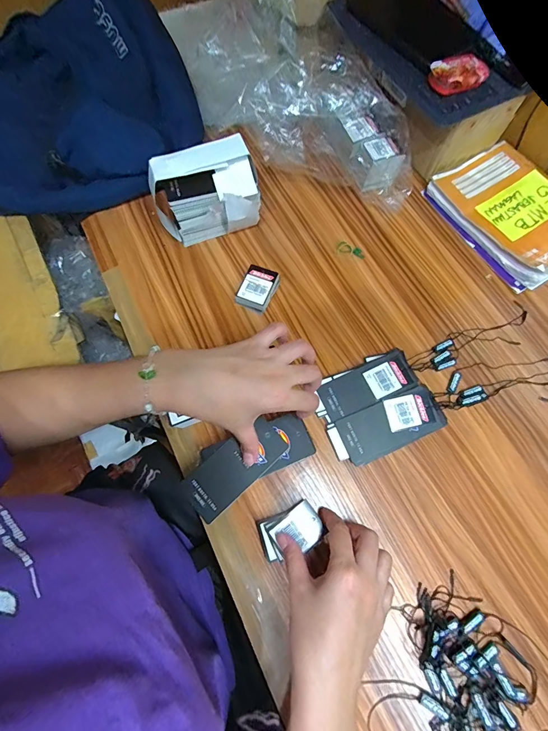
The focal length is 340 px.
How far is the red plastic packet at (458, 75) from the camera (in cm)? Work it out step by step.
Endpoints: (427, 82), (488, 67)
Real span ≈ 7.5 cm
Apparent span = √((488 - 427)² + (82 - 67)²) = 63 px
Distance from the camera = focal length · real span / apparent span = 340 · 7.5 / 63 = 40.5 cm
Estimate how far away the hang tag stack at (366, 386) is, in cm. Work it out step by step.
Endpoints: (316, 413), (412, 370)
Real span ≈ 12.2 cm
Apparent span = √((412 - 316)² + (413 - 370)²) = 105 px
Distance from the camera = focal length · real span / apparent span = 340 · 12.2 / 105 = 39.5 cm
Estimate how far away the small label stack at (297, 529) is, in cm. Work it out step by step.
Endpoints: (262, 547), (320, 518)
Real span ≈ 6.5 cm
Apparent span = √((320 - 262)² + (547 - 518)²) = 65 px
Distance from the camera = focal length · real span / apparent span = 340 · 6.5 / 65 = 34.0 cm
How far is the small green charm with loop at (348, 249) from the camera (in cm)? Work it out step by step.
Endpoints: (336, 246), (364, 255)
Real span ≈ 4.0 cm
Apparent span = √((364 - 336)² + (255 - 246)²) = 29 px
Distance from the camera = focal length · real span / apparent span = 340 · 4.0 / 29 = 46.9 cm
